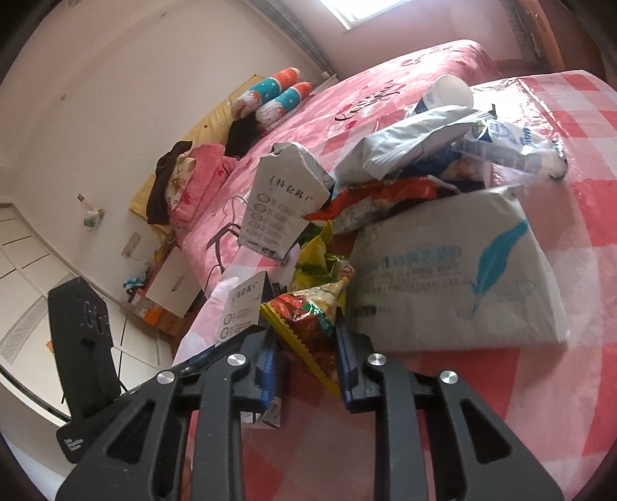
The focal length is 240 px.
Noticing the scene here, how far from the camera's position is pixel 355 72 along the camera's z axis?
2.130 m

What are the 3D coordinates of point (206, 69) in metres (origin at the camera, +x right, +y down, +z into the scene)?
(-1.106, -1.965, 1.753)

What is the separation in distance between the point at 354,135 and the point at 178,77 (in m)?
2.489

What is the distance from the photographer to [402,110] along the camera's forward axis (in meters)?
0.303

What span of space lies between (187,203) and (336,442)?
1.701m

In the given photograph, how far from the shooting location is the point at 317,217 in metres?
0.163

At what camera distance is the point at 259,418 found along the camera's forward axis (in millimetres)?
126

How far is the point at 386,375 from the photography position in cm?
6.6

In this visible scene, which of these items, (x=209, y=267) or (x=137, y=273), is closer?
(x=209, y=267)

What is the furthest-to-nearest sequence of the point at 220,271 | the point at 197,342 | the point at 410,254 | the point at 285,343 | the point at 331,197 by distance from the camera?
the point at 220,271 > the point at 197,342 > the point at 331,197 > the point at 410,254 > the point at 285,343

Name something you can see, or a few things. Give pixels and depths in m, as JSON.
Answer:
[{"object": "crinkled foil snack wrapper", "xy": [312, 320], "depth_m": 0.094}]

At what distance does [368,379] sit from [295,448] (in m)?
0.104

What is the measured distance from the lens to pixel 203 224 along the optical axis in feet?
4.272

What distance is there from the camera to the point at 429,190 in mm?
114

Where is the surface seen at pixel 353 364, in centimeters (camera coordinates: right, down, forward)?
(1.4, 3.7, 7.4)

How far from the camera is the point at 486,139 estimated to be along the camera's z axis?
0.112 metres

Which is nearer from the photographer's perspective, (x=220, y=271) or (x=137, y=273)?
(x=220, y=271)

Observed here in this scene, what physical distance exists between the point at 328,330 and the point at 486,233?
9.3 cm
